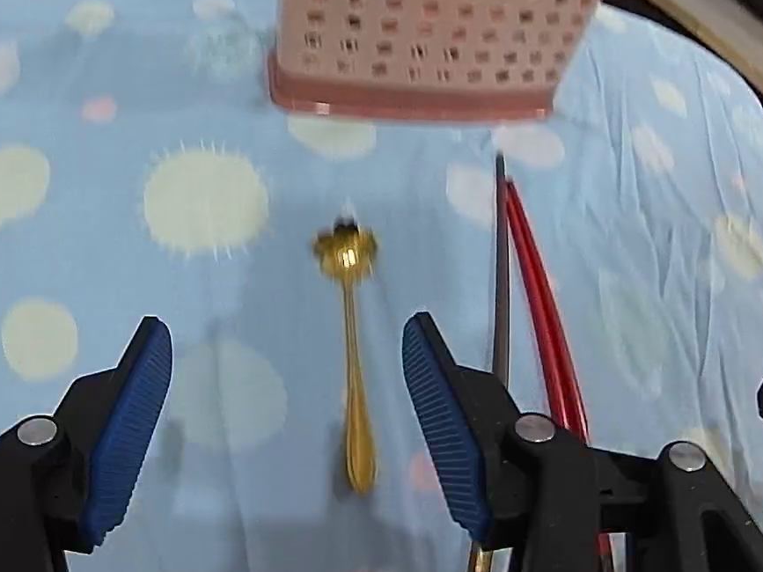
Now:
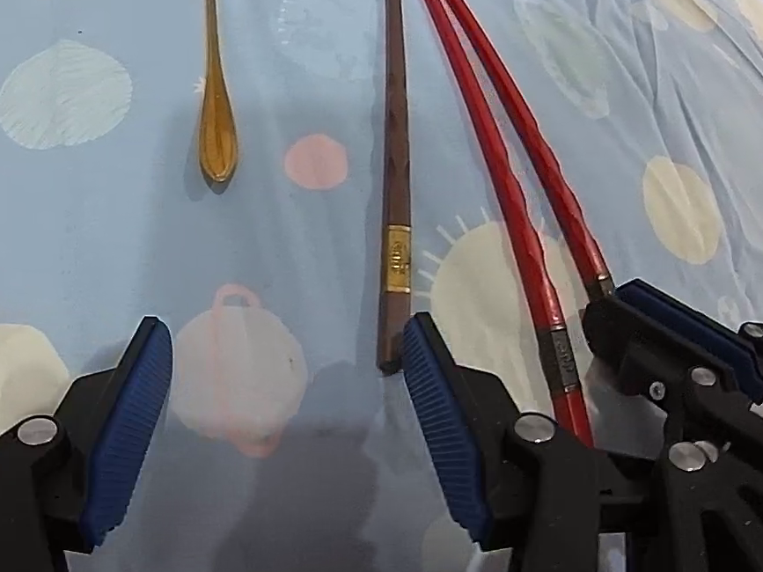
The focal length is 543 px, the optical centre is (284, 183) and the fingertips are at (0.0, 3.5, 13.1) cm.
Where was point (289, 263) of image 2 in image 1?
[407, 551]
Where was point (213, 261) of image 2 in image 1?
[353, 551]
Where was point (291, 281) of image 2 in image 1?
[407, 564]
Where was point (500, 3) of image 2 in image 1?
[588, 288]
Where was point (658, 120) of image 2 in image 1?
[699, 392]
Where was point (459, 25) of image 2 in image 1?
[552, 322]
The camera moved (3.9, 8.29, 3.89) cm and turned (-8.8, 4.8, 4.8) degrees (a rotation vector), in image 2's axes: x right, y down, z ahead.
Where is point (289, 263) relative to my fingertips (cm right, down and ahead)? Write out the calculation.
In image 1: (407, 551)
Lens distortion: too large to triangulate
Depth by eye: about 14.4 cm
Right of the camera = (x - centre x) * depth / focal length = (289 - 284) * 14.4 / 543 = 0.1 cm
Down from the camera = (y - centre y) * depth / focal length = (263 - 183) * 14.4 / 543 = 2.1 cm
From the fingertips = (right, down, depth) - fingertips = (0.1, 2.1, 14.4) - (0.0, 3.5, 13.1) = (0.1, -1.4, 1.3) cm
Would closing now pinch that exact spot? no
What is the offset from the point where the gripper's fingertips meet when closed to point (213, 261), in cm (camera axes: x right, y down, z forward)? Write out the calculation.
In image 1: (353, 551)
Lens distortion: too large to triangulate
Depth by eye: about 14.2 cm
Right of the camera = (x - centre x) * depth / focal length = (213 - 284) * 14.2 / 543 = -1.9 cm
Down from the camera = (y - centre y) * depth / focal length = (261 - 183) * 14.2 / 543 = 2.0 cm
From the fingertips = (right, down, depth) - fingertips = (-1.9, 2.0, 14.2) - (0.0, 3.5, 13.1) = (-1.9, -1.5, 1.1) cm
Would closing now pinch that exact spot? maybe
